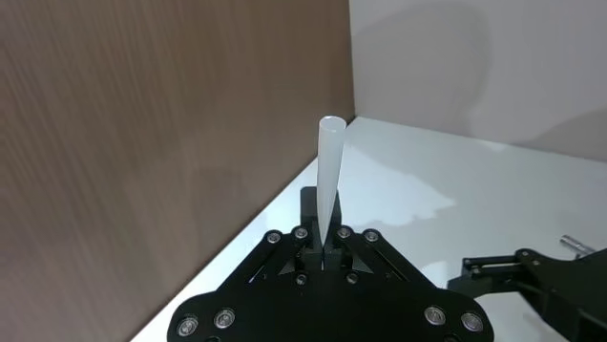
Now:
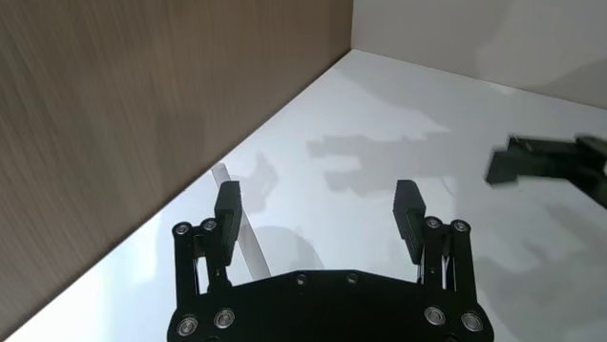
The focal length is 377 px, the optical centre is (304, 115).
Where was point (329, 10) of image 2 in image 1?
[330, 89]
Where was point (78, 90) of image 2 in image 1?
[127, 189]
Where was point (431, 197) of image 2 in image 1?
[426, 255]
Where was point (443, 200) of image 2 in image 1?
[436, 257]
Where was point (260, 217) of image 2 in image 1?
hidden
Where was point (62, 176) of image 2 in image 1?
[115, 258]
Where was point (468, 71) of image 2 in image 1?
[461, 131]
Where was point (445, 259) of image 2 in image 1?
hidden
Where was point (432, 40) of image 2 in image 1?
[426, 106]
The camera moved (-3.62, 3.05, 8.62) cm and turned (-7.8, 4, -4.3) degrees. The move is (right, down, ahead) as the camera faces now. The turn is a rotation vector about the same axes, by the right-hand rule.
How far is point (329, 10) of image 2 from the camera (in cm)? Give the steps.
Same point in image 1: (330, 89)
Lens distortion: small
Without the rotation = (330, 89) rotated by (7.8, -4, 4.3) degrees = (308, 38)
Disparity in y = 38 − 10 = 28 px
Pixels from centre = 38 − 115 = -77 px
Depth = (focal length × move down − pixels from centre × move ahead) ÷ disparity = (377 × 3.05 − (-77) × 8.62) ÷ 28 = (1149.85 − (-663.74)) ÷ 28 = 1813.59 ÷ 28 = 64.8 cm
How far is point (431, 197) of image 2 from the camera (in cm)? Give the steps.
Same point in image 1: (426, 255)
Lens distortion: small
Without the rotation = (426, 255) rotated by (7.8, -4, 4.3) degrees = (385, 204)
Disparity in x = 385 − 431 = -46 px
Pixels from centre = 385 − 304 = 81 px
Depth = (focal length × move right − pixels from centre × move ahead) ÷ disparity = (377 × (-3.62) − 81 × 8.62) ÷ (-46) = (-1364.74 − 698.22) ÷ (-46) = -2062.96 ÷ (-46) = 44.8 cm
